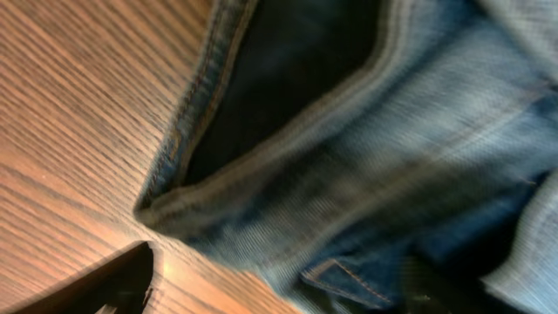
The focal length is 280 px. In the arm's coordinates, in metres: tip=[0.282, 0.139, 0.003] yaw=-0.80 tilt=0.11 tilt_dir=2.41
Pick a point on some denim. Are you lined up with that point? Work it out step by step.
Denim: at (359, 149)
Where the gripper would land: (281, 233)
Gap right in the picture ≈ 0.024 m
Gap up in the picture ≈ 0.036 m
Picture right, in the arm's axes = (cos(yaw), sin(yaw)) = (cos(-0.80), sin(-0.80)) = (0.697, -0.717)
Picture up, in the arm's axes = (-sin(yaw), cos(yaw)) = (0.717, 0.697)
Move = gap right × picture right + gap up × picture up = 0.024 × (0.697, -0.717) + 0.036 × (0.717, 0.697) = (0.043, 0.008) m
Goal = tip + move = (0.282, 0.139) + (0.043, 0.008) = (0.325, 0.147) m
Distance to move = √(0.043² + 0.008²) = 0.044 m
Lined up (within 0.02 m)? 0.044 ≥ 0.02, so no
